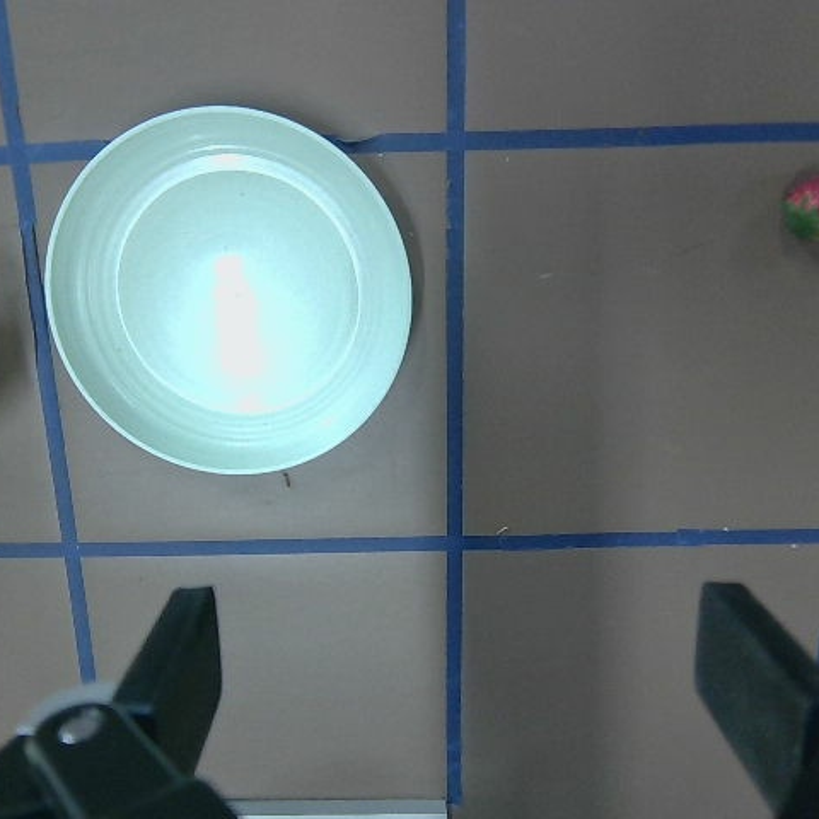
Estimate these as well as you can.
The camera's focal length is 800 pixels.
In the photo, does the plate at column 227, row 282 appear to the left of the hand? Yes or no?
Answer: Yes.
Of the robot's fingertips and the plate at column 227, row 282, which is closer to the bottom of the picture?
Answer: The robot's fingertips.
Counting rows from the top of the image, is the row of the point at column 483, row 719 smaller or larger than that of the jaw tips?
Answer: Larger.
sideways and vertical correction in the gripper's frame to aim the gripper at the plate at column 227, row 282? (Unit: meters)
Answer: left by 0.114 / up by 0.048
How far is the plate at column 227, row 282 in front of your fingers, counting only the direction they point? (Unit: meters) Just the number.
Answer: 0.298
